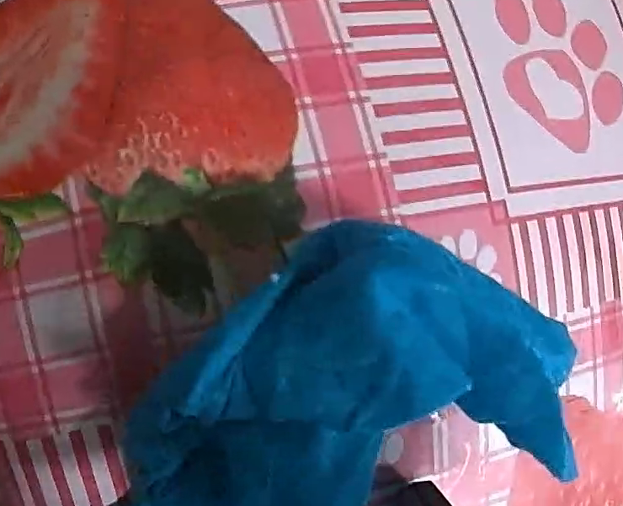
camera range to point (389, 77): 11.5 centimetres.
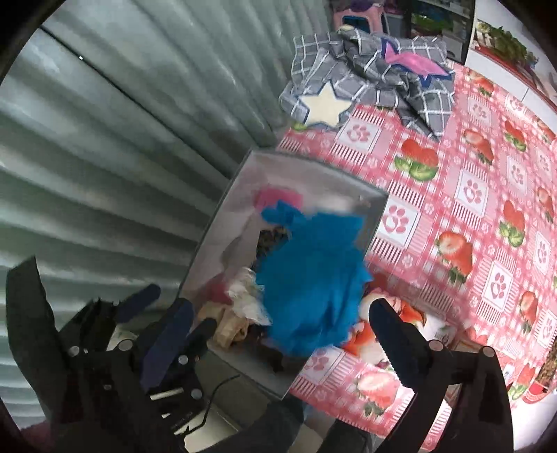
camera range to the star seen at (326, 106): 36.3 centimetres.
